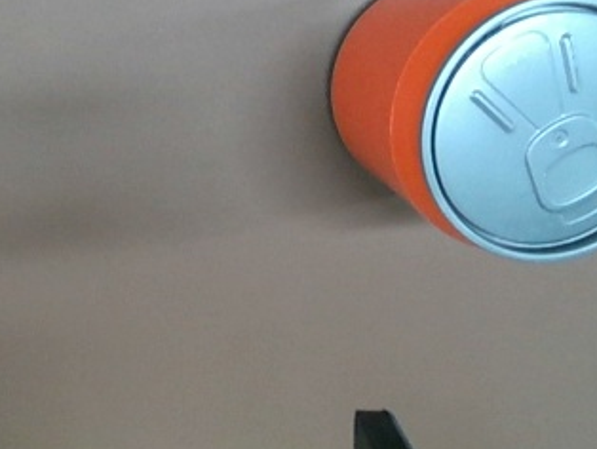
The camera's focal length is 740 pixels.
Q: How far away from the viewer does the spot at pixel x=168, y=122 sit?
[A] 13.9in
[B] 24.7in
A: B
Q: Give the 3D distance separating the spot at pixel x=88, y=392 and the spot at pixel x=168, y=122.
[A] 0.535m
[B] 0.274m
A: B
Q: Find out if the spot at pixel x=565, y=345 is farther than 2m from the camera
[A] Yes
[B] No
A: B
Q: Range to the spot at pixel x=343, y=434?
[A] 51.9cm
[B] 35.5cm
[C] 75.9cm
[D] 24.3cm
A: C
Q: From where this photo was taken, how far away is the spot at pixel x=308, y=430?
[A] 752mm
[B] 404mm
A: A
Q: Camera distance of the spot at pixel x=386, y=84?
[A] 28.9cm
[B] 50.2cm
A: B
